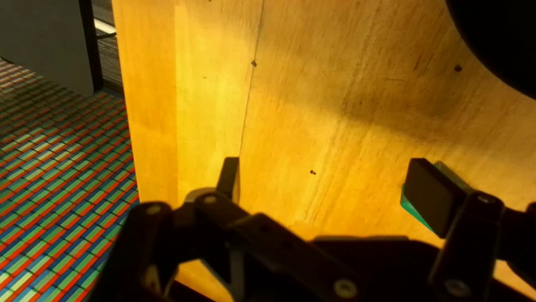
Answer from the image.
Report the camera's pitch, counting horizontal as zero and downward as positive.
about 48°

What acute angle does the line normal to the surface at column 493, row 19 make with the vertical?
about 72°

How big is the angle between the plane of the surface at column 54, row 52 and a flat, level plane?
about 2°

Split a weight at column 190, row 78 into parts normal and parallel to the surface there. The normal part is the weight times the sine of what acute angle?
about 90°

